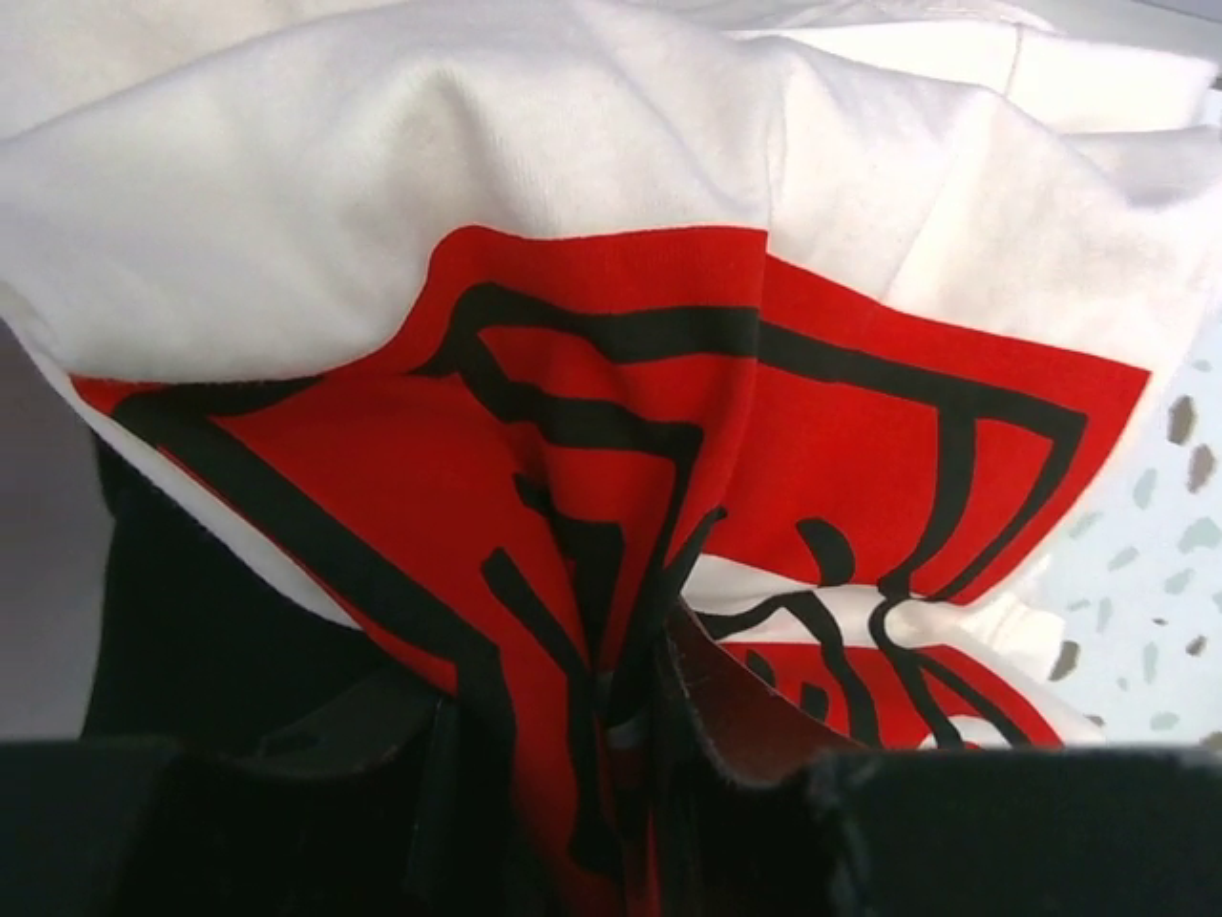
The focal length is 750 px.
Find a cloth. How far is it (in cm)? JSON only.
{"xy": [537, 323], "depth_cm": 11.3}
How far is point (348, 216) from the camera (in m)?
0.106
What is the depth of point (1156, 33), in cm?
29.2
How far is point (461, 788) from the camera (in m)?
0.084
